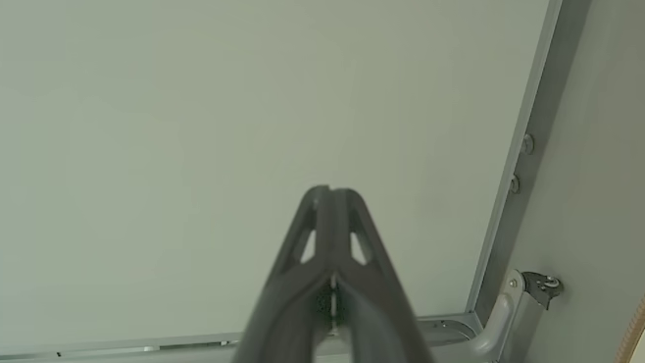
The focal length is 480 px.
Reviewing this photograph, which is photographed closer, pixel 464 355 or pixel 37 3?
pixel 37 3

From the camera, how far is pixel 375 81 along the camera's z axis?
0.729 meters

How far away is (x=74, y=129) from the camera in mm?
712

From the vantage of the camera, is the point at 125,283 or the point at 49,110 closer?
the point at 49,110

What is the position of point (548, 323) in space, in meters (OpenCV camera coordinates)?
(0.404, 0.253, 0.873)

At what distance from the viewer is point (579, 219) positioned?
2.508ft

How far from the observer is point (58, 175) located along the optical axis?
75.0 centimetres

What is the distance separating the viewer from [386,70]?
719 mm

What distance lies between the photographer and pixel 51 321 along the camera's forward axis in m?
0.932

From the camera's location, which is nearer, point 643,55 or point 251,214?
point 643,55

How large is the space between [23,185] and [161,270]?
272 mm

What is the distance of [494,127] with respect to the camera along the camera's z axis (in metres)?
0.794

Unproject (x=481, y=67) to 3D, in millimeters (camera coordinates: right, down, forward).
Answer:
(243, -174, 732)

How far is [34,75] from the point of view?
66.0cm

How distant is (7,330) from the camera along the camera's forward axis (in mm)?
931

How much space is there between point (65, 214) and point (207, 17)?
1.354ft

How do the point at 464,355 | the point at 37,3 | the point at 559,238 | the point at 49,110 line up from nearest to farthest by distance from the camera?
the point at 37,3, the point at 49,110, the point at 559,238, the point at 464,355

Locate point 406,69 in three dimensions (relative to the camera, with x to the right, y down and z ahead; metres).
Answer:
(0.126, -0.169, 0.722)

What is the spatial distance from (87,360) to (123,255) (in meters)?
0.198

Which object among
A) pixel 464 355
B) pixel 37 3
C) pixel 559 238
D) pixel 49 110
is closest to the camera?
pixel 37 3

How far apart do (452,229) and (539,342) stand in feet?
0.859

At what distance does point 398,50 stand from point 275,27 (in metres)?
0.183

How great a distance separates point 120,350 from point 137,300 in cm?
10.9
